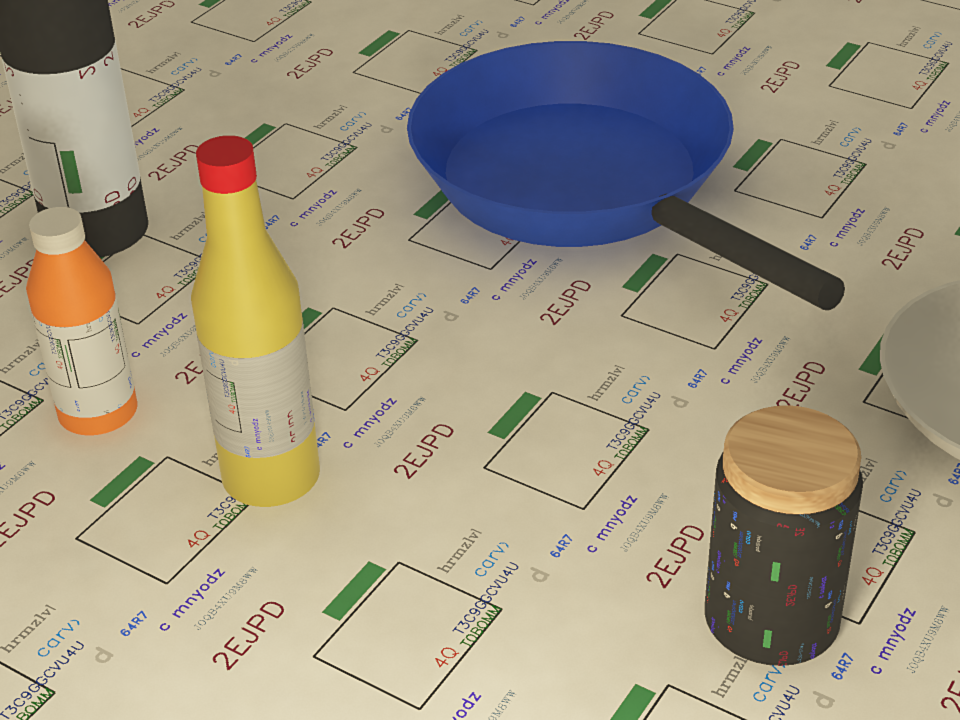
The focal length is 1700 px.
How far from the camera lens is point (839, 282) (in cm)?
105.1

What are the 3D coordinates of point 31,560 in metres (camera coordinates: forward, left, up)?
(0.984, 0.260, -0.116)

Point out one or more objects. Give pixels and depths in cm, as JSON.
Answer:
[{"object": "bottle", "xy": [251, 338], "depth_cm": 93.1}, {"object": "pan", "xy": [590, 153], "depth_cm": 129.3}]

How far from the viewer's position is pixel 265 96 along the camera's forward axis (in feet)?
4.522

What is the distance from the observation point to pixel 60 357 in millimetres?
1027

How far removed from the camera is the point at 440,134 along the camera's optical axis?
1.293m

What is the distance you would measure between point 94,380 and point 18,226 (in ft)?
0.836

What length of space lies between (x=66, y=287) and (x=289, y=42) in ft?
1.668

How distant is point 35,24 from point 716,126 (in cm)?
49.4

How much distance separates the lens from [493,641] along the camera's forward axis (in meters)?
0.927

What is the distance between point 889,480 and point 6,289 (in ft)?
2.008

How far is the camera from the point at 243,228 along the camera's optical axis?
0.903 m

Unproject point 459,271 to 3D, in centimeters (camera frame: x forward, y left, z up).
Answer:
(118.8, 1.4, 6.2)

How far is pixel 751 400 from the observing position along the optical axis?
1.075 meters

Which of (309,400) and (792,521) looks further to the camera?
(309,400)

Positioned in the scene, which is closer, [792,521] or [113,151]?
[792,521]

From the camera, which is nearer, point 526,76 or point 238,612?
point 238,612

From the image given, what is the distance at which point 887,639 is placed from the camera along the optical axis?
92.1 centimetres
